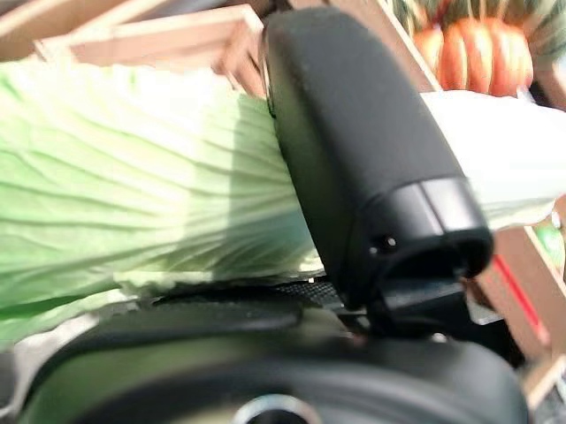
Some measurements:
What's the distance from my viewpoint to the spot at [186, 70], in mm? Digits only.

538

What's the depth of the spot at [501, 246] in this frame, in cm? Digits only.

45.1

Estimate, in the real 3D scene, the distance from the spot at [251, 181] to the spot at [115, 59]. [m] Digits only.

0.450

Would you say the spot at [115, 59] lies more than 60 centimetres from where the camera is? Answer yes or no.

no

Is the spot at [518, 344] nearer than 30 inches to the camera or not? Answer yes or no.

yes

